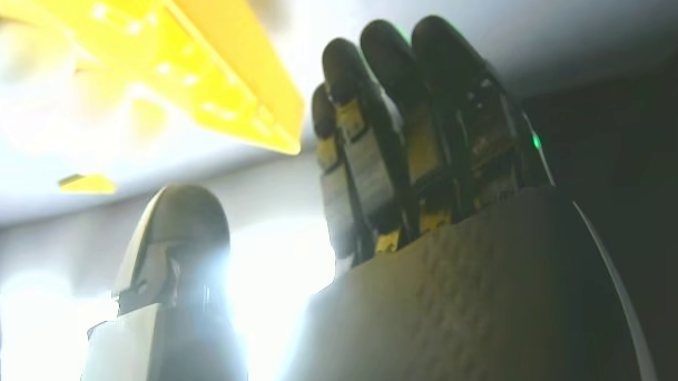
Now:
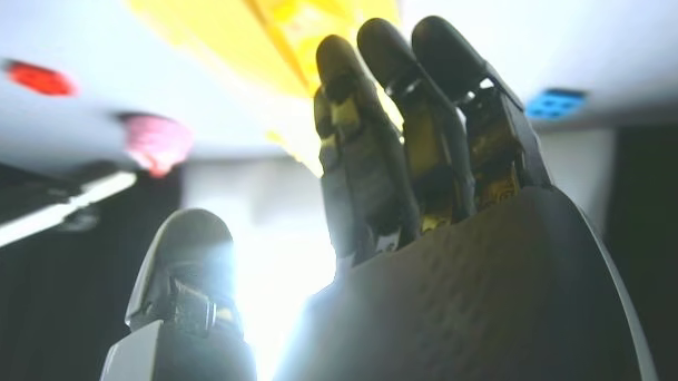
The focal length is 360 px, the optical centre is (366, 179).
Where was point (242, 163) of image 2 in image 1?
[54, 220]
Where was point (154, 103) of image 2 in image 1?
out of view
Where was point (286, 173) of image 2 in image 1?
[108, 222]
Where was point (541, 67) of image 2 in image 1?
[310, 71]
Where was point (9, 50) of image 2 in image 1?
out of view
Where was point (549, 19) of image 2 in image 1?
[276, 21]
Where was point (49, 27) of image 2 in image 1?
out of view
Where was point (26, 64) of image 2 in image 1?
out of view
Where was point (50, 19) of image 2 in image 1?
out of view
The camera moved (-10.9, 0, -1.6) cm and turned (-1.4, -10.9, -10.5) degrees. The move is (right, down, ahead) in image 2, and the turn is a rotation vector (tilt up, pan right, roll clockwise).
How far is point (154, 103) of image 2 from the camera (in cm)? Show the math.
Same point in image 1: out of view, so can't triangulate
Depth ≈ 32.3 cm
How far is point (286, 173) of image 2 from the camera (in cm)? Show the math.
Same point in image 1: (108, 222)
Lens distortion: small
With the camera's turn undone = (108, 222) rotated by (1.4, 10.9, 10.5) degrees = (198, 172)
Shift in x = 198 − 286 = -88 px
Pixels from centre = 198 − 366 = -168 px
Depth = (focal length × move right − pixels from centre × move ahead) ÷ shift = (360 × (-10.9) − (-168) × (-1.6)) ÷ (-88) = (-3924 − 268.8) ÷ (-88) = -4192.8 ÷ (-88) = 47.6 cm
